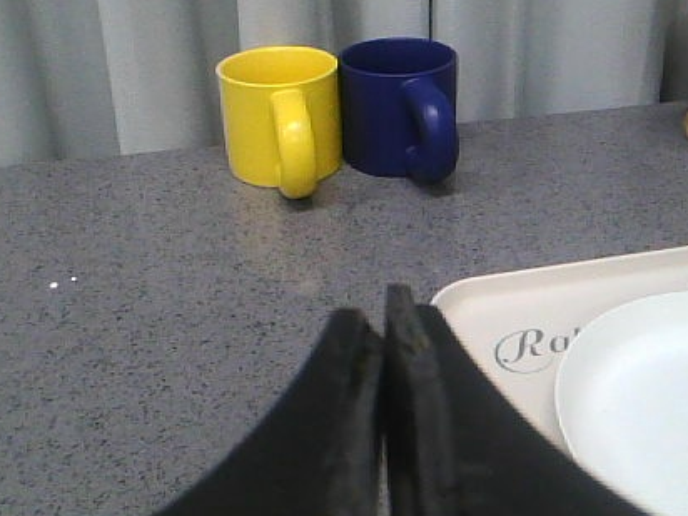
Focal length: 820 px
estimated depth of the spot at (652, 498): 0.34 metres
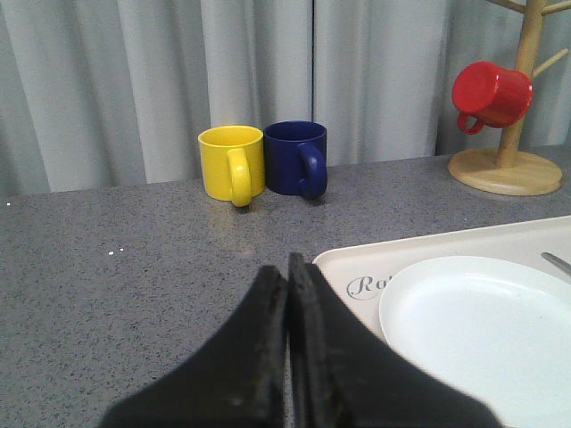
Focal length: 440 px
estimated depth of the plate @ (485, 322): 0.37 metres
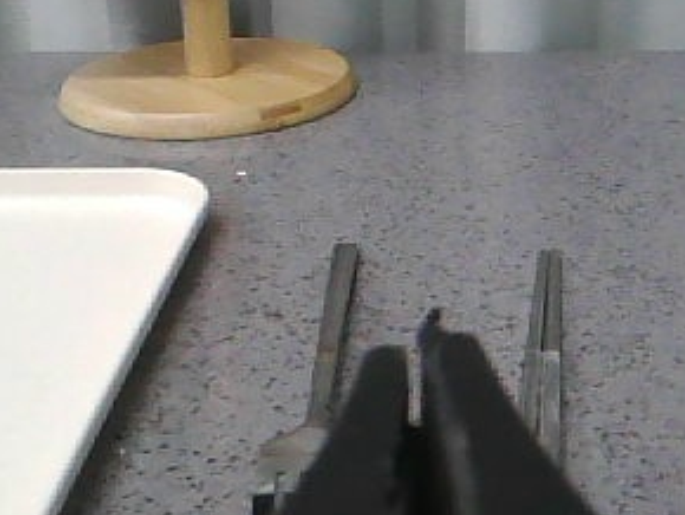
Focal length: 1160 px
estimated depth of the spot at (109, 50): 0.70 metres
